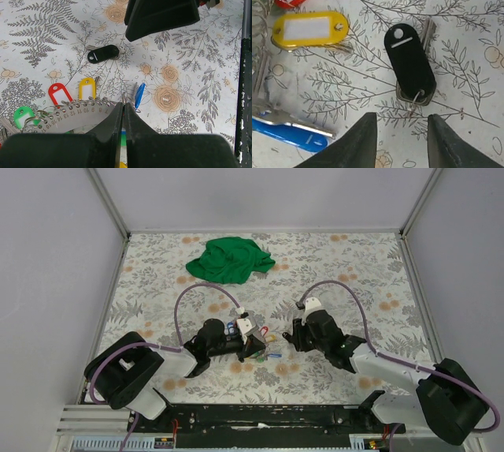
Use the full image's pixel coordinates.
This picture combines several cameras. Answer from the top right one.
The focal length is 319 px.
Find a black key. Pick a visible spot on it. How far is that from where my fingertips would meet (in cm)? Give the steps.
Where the fingertips would meet: at (401, 122), depth ≈ 14.9 cm
Black key: at (410, 60), depth ≈ 19.2 cm
Ahead = object depth - fingertip depth = 19.2 - 14.9 = 4.3 cm
Right of the fingertips ≈ 0.5 cm
Down from the fingertips ≈ -3.2 cm
Total distance = √(ahead² + right² + down²) = √(4.3² + 0.5² + (-3.2)²) = 5.4 cm
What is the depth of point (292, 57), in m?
0.211
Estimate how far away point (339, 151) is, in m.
0.097
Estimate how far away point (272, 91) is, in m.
0.214
